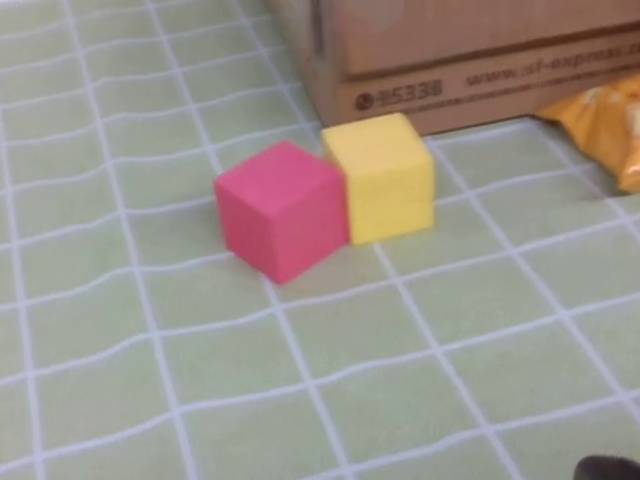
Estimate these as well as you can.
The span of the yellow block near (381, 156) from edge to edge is 3.7 cm.
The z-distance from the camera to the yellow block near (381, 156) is 38.1 cm.
